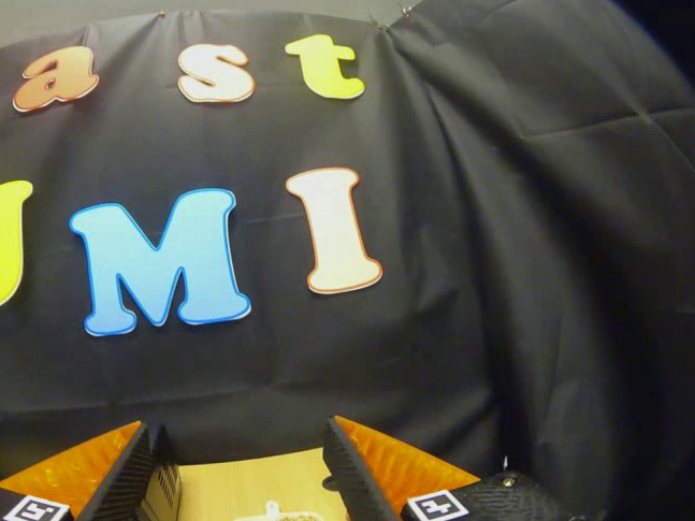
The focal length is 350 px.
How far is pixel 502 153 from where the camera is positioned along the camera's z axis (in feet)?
2.608

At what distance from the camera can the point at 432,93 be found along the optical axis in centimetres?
93.4

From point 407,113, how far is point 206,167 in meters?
0.609

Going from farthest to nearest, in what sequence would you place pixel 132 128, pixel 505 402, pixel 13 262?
1. pixel 505 402
2. pixel 132 128
3. pixel 13 262

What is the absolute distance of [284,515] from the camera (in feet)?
1.305

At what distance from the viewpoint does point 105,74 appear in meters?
0.562

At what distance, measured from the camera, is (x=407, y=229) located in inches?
33.09

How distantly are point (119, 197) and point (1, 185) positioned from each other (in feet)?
0.975

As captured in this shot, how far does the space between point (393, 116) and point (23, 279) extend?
1027 mm

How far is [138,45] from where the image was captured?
606mm

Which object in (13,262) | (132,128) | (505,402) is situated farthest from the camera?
(505,402)

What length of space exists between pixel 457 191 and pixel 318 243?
16.99 inches

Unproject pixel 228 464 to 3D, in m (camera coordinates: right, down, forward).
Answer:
(-0.202, 0.461, 0.545)

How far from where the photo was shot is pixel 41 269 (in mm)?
481

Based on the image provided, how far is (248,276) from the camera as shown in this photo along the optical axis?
67.1cm

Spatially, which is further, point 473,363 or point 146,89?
point 473,363

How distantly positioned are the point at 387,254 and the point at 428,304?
0.548 ft

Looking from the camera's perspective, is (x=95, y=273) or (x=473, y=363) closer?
(x=95, y=273)

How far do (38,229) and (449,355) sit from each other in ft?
3.256

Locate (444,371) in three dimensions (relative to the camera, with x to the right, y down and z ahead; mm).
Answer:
(258, 296, 802)

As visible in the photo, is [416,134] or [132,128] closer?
[132,128]

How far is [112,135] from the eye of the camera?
0.570 meters

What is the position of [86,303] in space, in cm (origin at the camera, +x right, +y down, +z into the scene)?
(-49.5, 9.2, 52.1)
